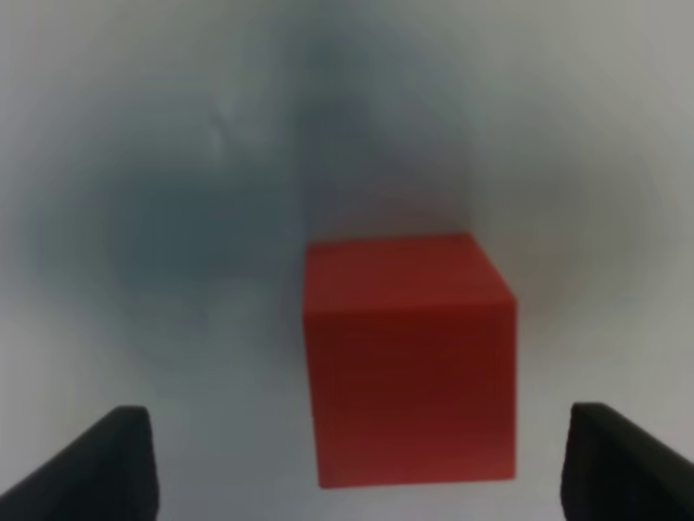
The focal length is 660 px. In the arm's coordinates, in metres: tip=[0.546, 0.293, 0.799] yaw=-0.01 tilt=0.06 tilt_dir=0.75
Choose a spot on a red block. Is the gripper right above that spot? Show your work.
Red block: at (407, 358)
Spot straight below the gripper: (369, 414)
Offset right in the image ~ 0.008 m
Offset up in the image ~ 0.012 m
Image right, in the arm's axes = (cos(yaw), sin(yaw)) = (cos(-0.01), sin(-0.01)) = (1.000, -0.010)
Image up, in the arm's axes = (-sin(yaw), cos(yaw)) = (0.010, 1.000)
Move = offset right * image right + offset up * image up = 0.008 * (1.000, -0.010) + 0.012 * (0.010, 1.000) = (0.008, 0.012) m
Goal = tip + move = (0.546, 0.293) + (0.008, 0.012) = (0.554, 0.305) m
Length of the move = sqrt(0.008**2 + 0.012**2) = 0.014 m
Lined up (within 0.02 m)? 0.014 < 0.02, so yes
